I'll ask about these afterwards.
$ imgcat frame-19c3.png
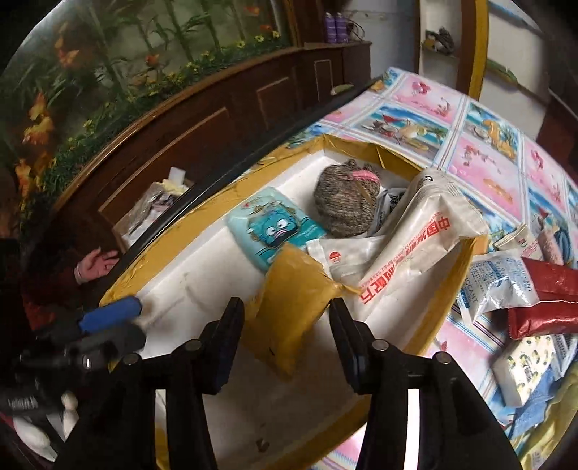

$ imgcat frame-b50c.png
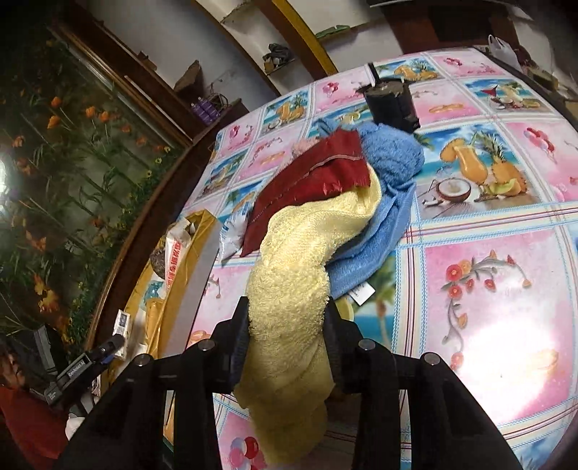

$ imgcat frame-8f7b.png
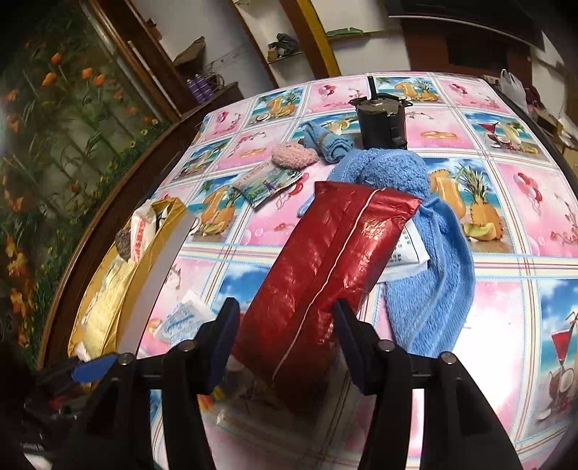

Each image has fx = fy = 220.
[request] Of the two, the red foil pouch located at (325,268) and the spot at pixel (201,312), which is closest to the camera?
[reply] the red foil pouch located at (325,268)
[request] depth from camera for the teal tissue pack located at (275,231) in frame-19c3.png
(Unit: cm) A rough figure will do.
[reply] 18 centimetres
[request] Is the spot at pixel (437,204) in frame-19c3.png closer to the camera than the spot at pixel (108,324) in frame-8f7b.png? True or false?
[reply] true
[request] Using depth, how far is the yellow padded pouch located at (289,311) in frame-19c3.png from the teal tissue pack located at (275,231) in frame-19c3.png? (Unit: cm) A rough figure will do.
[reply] 7 centimetres
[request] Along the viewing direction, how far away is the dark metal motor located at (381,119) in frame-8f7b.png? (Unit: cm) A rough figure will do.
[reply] 19 centimetres
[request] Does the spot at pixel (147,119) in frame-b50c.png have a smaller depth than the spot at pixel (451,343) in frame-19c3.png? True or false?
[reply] false
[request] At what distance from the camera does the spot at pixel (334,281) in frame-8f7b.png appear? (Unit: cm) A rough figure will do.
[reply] 12 centimetres
